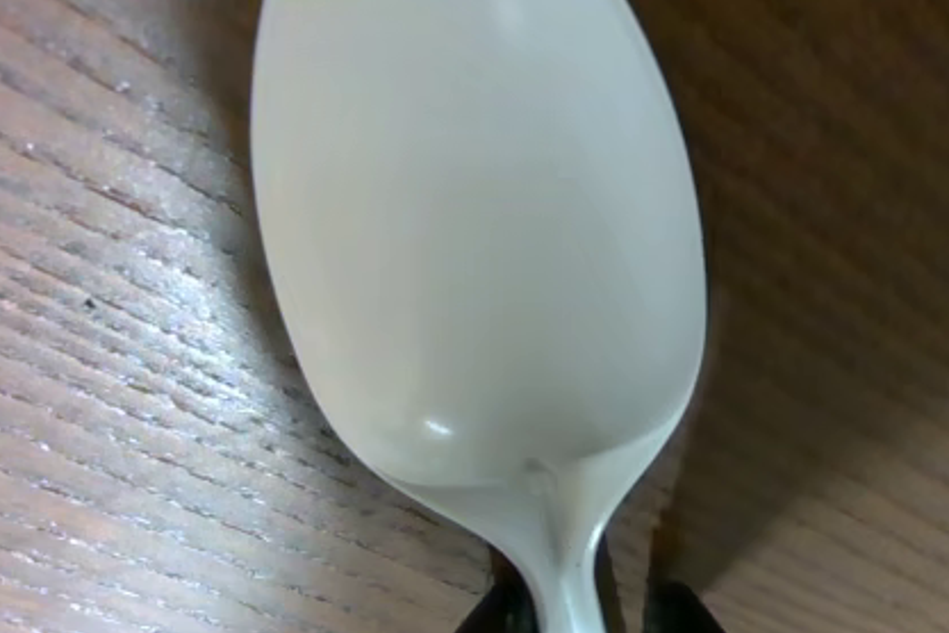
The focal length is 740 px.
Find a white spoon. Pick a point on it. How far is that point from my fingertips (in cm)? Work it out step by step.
Where the fingertips would meet: at (575, 620), depth ≈ 9.5 cm
White spoon: at (476, 201), depth ≈ 6.3 cm
Ahead = object depth - fingertip depth = 6.3 - 9.5 = -3.2 cm
Right of the fingertips ≈ -0.8 cm
Down from the fingertips ≈ -4.7 cm
Total distance = √(ahead² + right² + down²) = √((-3.2)² + (-0.8)² + (-4.7)²) = 5.7 cm
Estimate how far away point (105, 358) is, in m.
0.071
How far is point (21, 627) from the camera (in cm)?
9.2
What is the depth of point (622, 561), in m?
0.094
